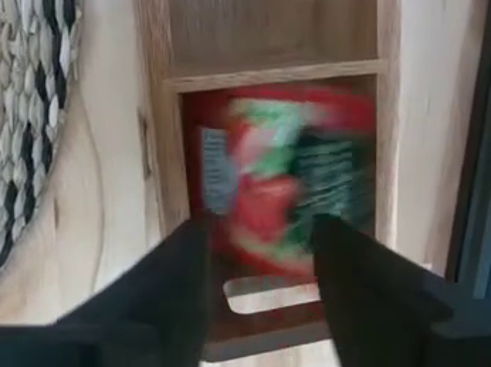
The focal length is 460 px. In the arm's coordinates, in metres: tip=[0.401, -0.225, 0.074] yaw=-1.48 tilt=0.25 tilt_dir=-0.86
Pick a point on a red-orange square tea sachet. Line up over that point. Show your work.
Red-orange square tea sachet: pixel (287, 180)
Where the gripper would land: (261, 226)
Gap right in the picture ≈ 0.006 m
Gap up in the picture ≈ 0.011 m
Picture right, in the arm's axes = (cos(yaw), sin(yaw)) = (cos(-1.48), sin(-1.48)) = (0.091, -0.996)
Picture up, in the arm's axes = (-sin(yaw), cos(yaw)) = (0.996, 0.091)
Move = gap right · picture right + gap up · picture up = 0.006 · (0.091, -0.996) + 0.011 · (0.996, 0.091) = (0.012, -0.005) m
Goal = tip + move = (0.401, -0.225) + (0.012, -0.005) = (0.413, -0.230) m
Distance to move = √(0.012² + (-0.005)²) = 0.013 m
Lined up already (within 0.02 m)? 0.013 < 0.02, so yes
